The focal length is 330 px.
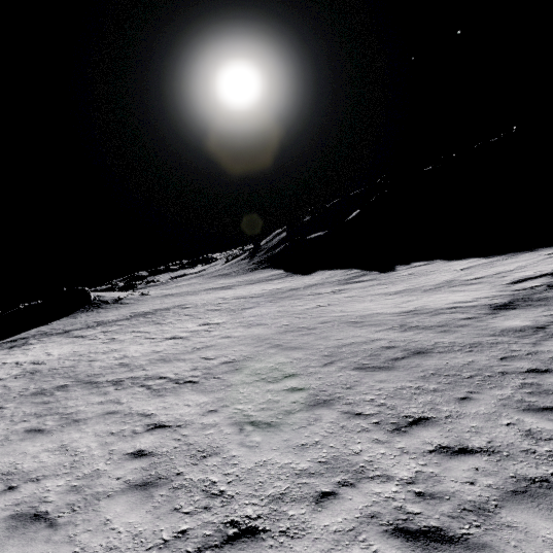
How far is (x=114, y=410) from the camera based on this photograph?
30.7 ft

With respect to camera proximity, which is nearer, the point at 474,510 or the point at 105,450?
the point at 474,510

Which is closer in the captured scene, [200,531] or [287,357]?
[200,531]

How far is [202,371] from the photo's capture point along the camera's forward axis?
11939 millimetres

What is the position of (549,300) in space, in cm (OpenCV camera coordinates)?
(1106, 98, 1428)

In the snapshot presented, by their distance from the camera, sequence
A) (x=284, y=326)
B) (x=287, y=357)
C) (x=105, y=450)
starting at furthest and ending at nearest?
(x=284, y=326), (x=287, y=357), (x=105, y=450)

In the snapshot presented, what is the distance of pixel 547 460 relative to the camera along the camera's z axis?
548cm

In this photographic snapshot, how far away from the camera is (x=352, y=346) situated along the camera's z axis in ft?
40.6

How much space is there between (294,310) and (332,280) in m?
13.6

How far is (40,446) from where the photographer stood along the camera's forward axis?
766cm

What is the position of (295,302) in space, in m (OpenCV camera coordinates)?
(1.28, 1.98, 24.77)

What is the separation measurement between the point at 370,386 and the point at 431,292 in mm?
12984

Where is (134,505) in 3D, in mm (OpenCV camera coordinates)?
(-2317, 3710, 5347)

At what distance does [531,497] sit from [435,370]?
15.0 ft

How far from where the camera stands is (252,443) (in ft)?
22.5

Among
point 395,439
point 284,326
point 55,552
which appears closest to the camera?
point 55,552

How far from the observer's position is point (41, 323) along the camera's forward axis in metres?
37.5

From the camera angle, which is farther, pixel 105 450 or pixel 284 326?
pixel 284 326

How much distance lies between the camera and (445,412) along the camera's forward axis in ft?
23.6

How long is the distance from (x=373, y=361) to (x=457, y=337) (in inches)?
132

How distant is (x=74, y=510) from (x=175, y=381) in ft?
19.4

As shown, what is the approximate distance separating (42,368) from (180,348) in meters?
7.37

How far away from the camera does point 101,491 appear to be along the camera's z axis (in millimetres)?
5756
